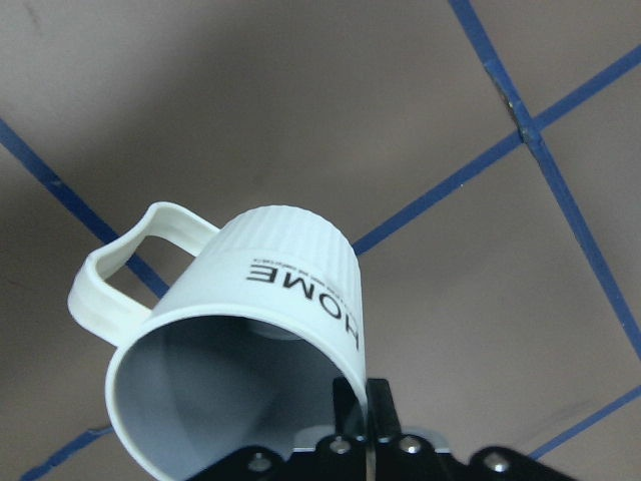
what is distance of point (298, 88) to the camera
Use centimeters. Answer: Estimated at 27.9 centimeters.
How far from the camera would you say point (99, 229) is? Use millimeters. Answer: That's 290 millimeters.
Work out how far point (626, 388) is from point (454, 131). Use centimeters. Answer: approx 30.3 centimeters
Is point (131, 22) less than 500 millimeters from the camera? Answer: Yes
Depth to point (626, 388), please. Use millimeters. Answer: The camera is 424 millimeters from point (626, 388).
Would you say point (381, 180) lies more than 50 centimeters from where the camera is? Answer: No
